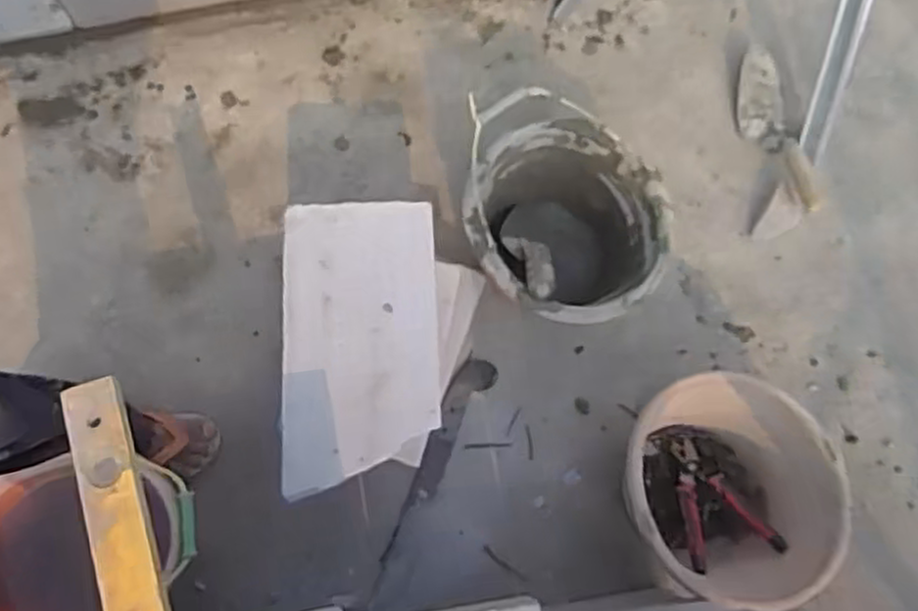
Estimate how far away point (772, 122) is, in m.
1.240
